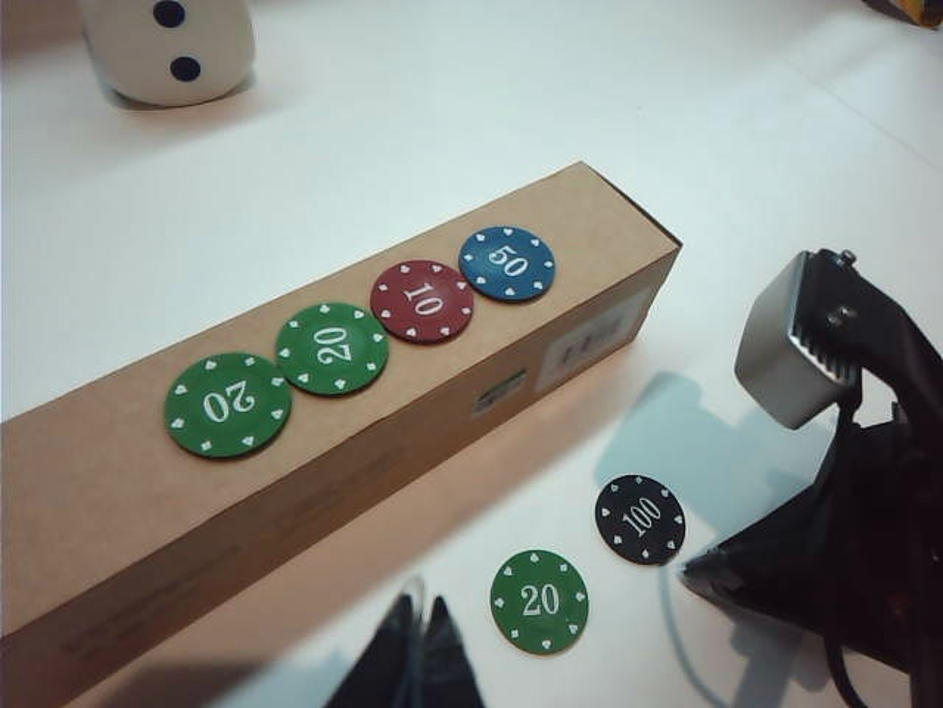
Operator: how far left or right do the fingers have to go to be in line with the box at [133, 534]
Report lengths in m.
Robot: Just about 0.092 m to the left.
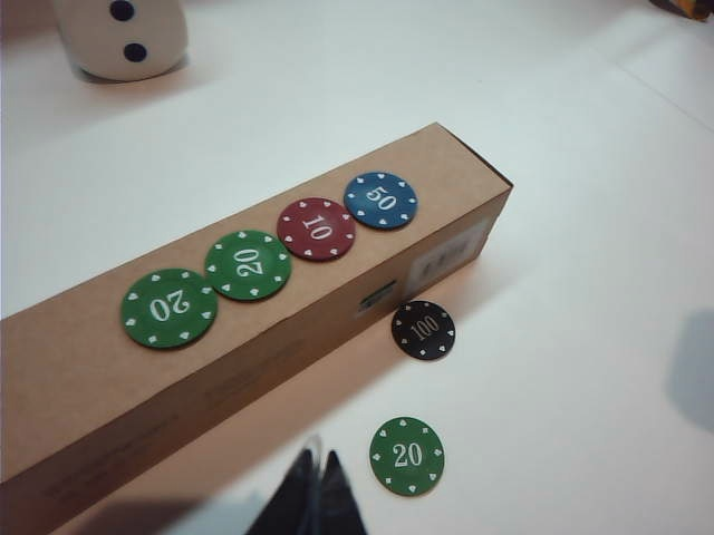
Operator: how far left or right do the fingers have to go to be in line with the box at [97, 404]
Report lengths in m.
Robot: Just about 0.093 m to the left.
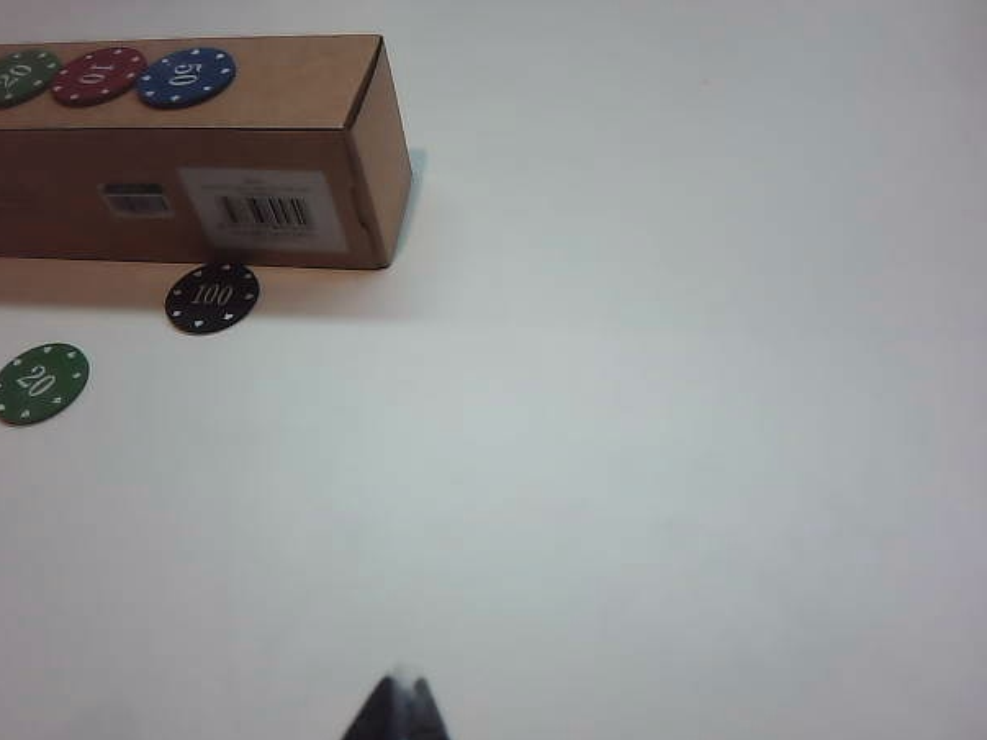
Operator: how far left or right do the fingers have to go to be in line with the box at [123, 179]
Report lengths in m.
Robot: Just about 0.134 m to the left.
